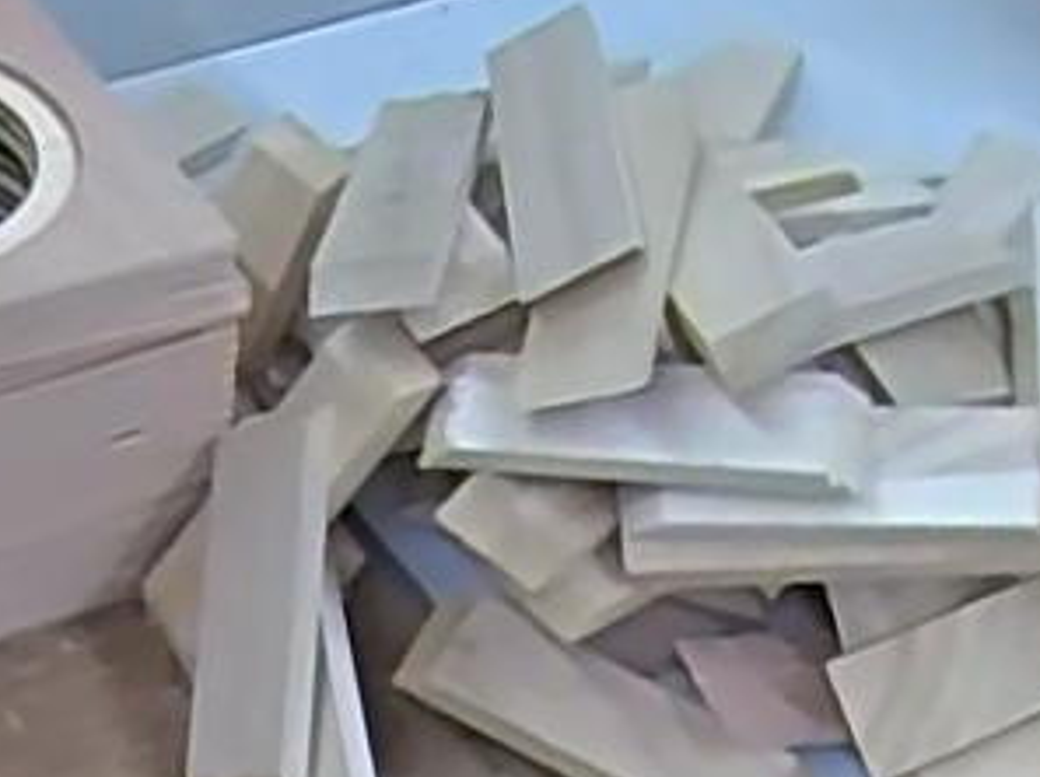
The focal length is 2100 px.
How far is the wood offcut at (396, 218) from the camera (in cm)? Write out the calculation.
Opposite edges: (437, 93), (364, 314)
Actual span ≈ 5.6 cm
Span in the image = √((437 - 364)² + (314 - 93)²) = 233 px
Distance from the camera = focal length × actual span / span in the image = 2100 × 5.6 / 233 = 50.5 cm
